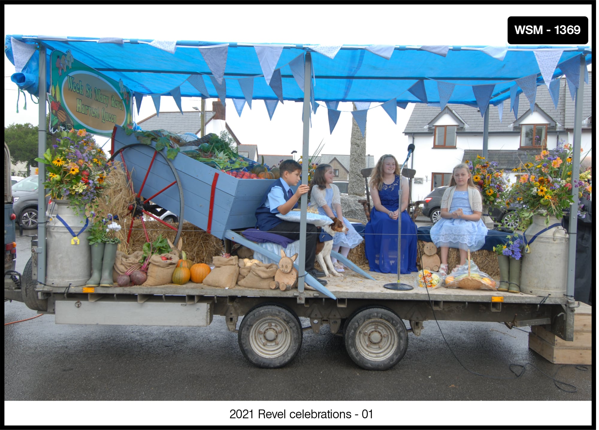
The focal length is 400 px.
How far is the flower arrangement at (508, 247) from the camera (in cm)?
400.0
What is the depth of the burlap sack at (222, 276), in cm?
397.3
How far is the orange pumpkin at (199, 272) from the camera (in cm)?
412.1
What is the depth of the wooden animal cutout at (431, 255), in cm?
497.7
